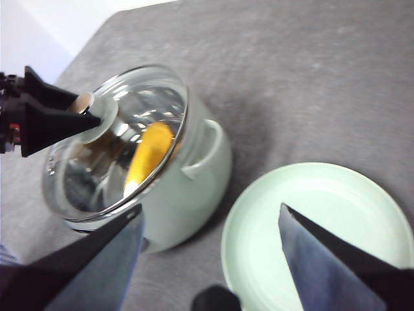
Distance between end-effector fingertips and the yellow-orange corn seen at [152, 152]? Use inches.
Around 12.2 in to the yellow-orange corn seen at [152, 152].

